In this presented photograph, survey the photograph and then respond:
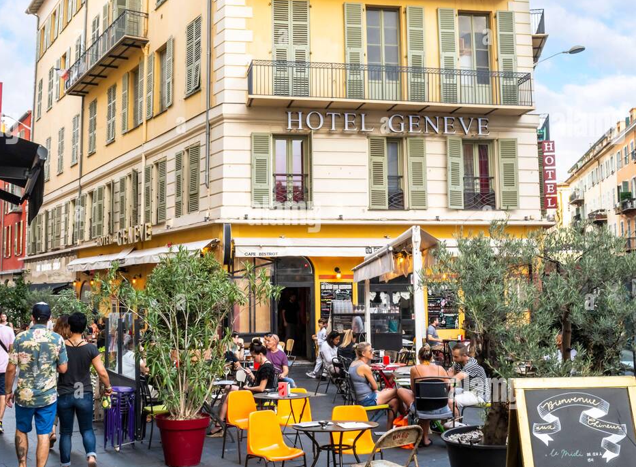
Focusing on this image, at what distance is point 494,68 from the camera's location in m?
20.8

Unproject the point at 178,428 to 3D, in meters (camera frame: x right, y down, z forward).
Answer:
(-1.53, 2.15, 7.63)

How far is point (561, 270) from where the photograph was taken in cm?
691

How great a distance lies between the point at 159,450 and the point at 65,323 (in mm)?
2012

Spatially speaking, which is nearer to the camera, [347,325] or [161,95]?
[347,325]

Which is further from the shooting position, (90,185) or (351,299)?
(90,185)

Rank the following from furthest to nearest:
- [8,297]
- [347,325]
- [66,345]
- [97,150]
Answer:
[97,150] > [8,297] > [347,325] > [66,345]

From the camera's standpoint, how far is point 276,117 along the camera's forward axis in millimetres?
19371

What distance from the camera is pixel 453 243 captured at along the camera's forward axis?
62.3 feet

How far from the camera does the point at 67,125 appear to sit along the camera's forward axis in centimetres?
3198

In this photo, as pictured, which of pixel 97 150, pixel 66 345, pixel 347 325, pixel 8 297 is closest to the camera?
pixel 66 345

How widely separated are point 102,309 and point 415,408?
515cm

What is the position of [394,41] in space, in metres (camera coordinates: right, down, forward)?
(2.20, -5.53, 20.50)

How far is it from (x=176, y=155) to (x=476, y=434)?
633 inches

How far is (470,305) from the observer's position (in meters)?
6.47

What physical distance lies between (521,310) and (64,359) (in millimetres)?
4445

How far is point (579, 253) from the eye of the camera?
7092 millimetres

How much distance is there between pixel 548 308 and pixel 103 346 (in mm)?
9336

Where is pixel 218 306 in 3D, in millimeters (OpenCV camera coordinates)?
(-1227, 902, 8647)

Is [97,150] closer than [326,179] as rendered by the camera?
No

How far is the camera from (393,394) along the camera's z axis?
9469 millimetres

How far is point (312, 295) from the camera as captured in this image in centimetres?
1913

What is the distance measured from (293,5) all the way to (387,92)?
11.8 feet
